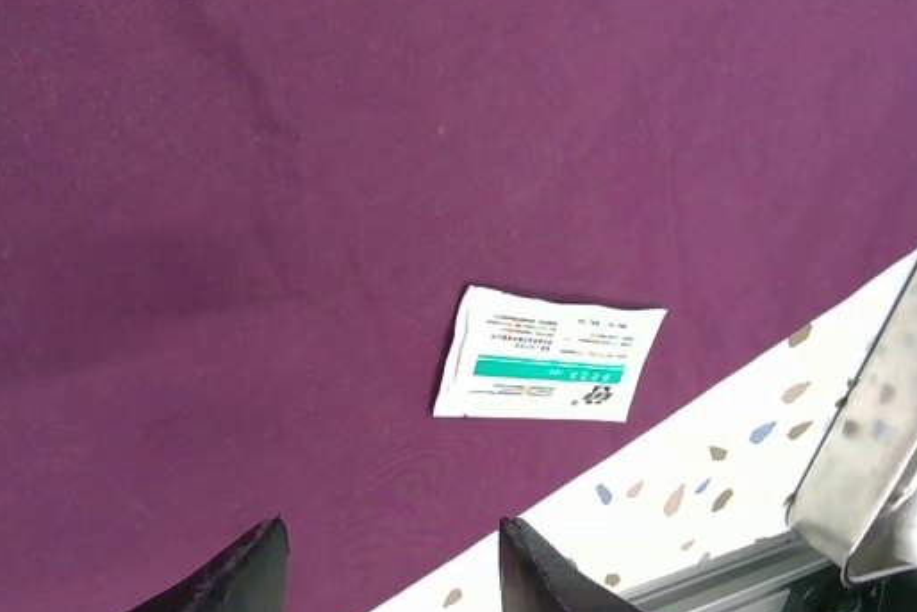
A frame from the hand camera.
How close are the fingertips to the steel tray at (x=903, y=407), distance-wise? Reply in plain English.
Distance from the fingertips to the steel tray at (x=903, y=407): 12.8 in.
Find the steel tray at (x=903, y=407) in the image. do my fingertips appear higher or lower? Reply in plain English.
In the image, the fingertips appear lower than the steel tray at (x=903, y=407).
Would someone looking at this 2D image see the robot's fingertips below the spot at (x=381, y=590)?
No.
